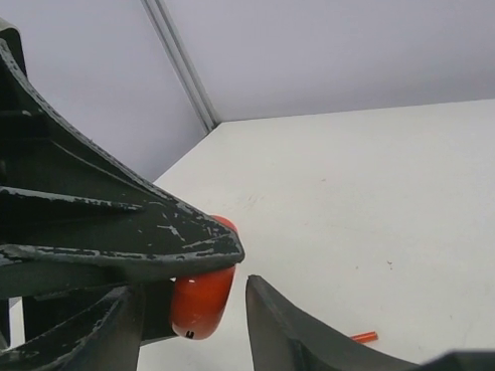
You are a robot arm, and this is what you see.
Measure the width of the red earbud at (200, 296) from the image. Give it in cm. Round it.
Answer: 2
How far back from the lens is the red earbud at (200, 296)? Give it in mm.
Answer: 134
